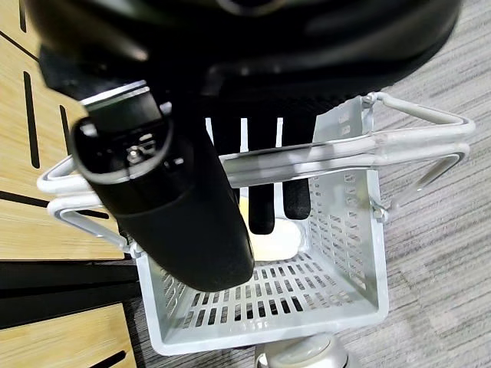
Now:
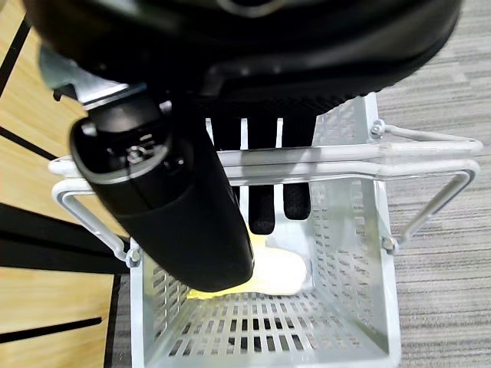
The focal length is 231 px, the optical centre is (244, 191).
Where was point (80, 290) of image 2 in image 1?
[89, 330]
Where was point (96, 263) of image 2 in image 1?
[96, 296]
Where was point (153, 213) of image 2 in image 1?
on the gripper
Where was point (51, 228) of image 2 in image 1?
[28, 274]
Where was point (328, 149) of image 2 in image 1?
moved
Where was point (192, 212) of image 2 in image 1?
on the gripper
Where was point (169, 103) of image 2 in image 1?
on the gripper
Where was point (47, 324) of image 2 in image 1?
out of view
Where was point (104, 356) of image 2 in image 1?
out of view
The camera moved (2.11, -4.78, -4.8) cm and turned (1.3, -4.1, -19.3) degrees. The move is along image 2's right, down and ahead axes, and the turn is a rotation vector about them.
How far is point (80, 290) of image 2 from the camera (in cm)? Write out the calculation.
Match in image 1: (89, 330)
Lens distortion: small
With the camera's turn undone = (89, 330) rotated by (-1.3, 4.1, 19.3) degrees = (74, 276)
Disparity in y = 276 − 290 = -14 px
Pixels from centre = 276 − 191 = 85 px
Depth = (focal length × move down − pixels from centre × move ahead) ÷ disparity = (231 × (-4.78) − 85 × (-4.8)) ÷ (-14) = (-1104.18 − (-408)) ÷ (-14) = -696.18 ÷ (-14) = 49.7 cm
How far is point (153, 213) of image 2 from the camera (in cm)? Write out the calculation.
Match in image 1: it moves with the camera, so can't triangulate
Depth by eye ≈ 6.5 cm
